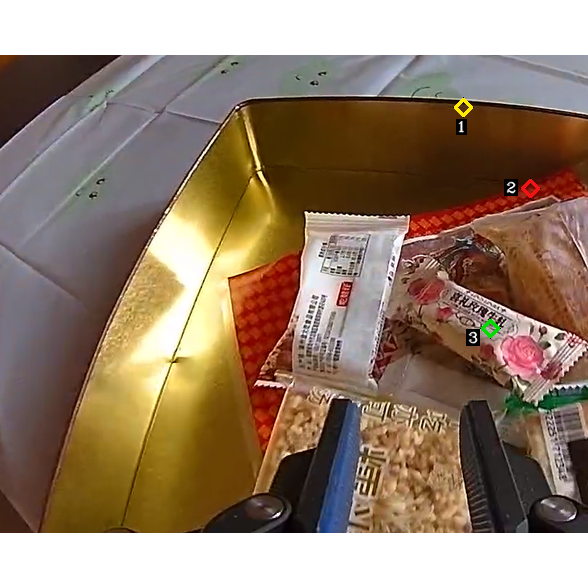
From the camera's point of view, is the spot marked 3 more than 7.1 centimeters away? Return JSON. {"answer": true}
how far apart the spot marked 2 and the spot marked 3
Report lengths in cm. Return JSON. {"answer_cm": 11.1}
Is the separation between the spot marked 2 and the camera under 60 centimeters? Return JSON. {"answer": true}
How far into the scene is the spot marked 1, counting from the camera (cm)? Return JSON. {"answer_cm": 23.3}
